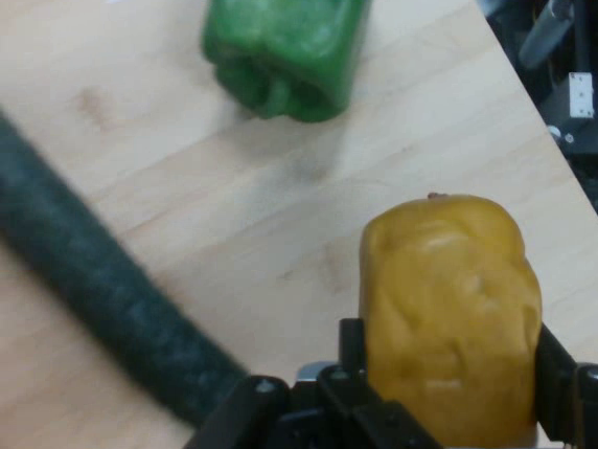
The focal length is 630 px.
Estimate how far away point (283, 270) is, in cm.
29.0
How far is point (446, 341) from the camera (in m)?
0.158
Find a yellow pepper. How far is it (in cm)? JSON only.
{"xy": [452, 294], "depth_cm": 16.0}
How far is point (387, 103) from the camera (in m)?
0.295
